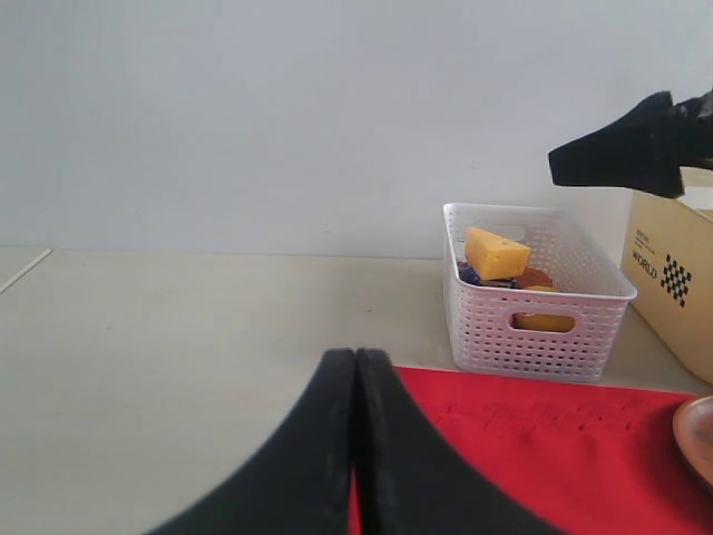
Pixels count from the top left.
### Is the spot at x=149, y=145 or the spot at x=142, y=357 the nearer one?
The spot at x=142, y=357

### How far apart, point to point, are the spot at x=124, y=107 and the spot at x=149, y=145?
0.050 metres

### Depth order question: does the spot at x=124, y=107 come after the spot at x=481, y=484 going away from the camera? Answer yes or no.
Yes

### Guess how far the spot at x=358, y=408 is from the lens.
0.096 metres

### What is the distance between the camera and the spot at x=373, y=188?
0.681 metres

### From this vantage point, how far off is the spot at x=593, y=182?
0.374 metres

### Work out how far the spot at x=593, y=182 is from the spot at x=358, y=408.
0.328 metres

